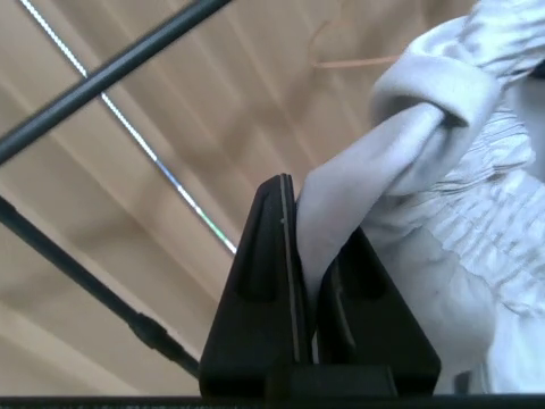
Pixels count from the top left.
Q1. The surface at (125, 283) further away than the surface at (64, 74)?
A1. yep

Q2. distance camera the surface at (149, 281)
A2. 744 millimetres

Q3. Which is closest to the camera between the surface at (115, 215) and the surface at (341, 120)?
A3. the surface at (115, 215)

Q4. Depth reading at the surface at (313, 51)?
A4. 681 millimetres

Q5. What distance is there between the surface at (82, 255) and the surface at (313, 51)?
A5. 560 millimetres

